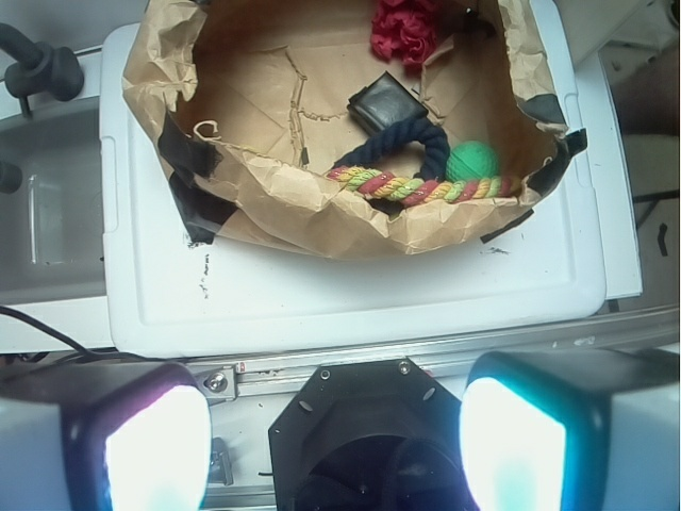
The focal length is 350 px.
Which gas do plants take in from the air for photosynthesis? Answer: Carbon dioxide
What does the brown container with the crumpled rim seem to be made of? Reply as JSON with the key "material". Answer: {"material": "paper"}
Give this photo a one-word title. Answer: Assortment
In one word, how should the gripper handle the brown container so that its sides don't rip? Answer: Gently
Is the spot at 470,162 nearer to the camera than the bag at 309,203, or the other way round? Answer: The bag.
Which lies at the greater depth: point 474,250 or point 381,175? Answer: Point 474,250.
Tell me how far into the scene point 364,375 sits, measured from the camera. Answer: 272mm.
